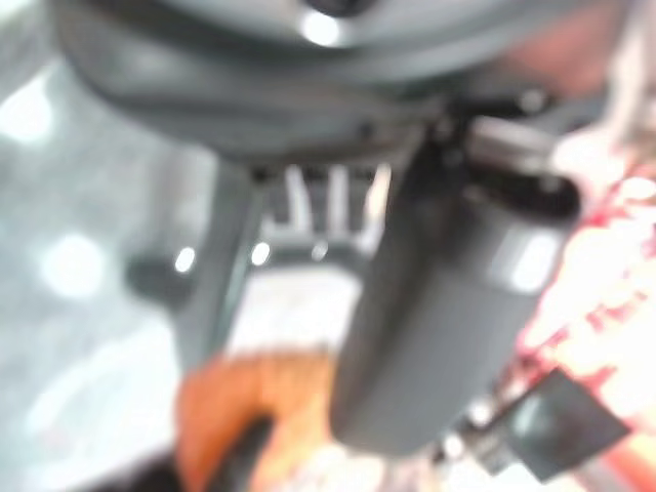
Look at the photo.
### How far back from the lens is the spot at (302, 179)?
[1] 11.5 cm [2] 35.1 cm [3] 20.1 cm [4] 6.6 cm
1

### How far into the scene is the spot at (557, 279), counting from the camera?
[1] 3.4 cm [2] 2.0 cm [3] 5.6 cm [4] 9.2 cm
3

### what's the real distance the spot at (434, 325) to the spot at (81, 93)
[1] 44.4 cm [2] 12.7 cm [3] 6.8 cm [4] 23.8 cm
4

### What depth does the camera see the spot at (81, 93) at?
[1] 18.1 cm [2] 30.9 cm
1

### Quick one: depth of the spot at (89, 91)?
[1] 6.1 cm [2] 2.8 cm
1

### Which sits closer to the camera, the spot at (434, 325) or the spot at (341, 382), in this frame?
[1] the spot at (341, 382) [2] the spot at (434, 325)
2

### Can you tell how far the spot at (393, 208) is from the camera?
[1] 6.3 cm [2] 1.7 cm [3] 3.3 cm [4] 12.0 cm
1

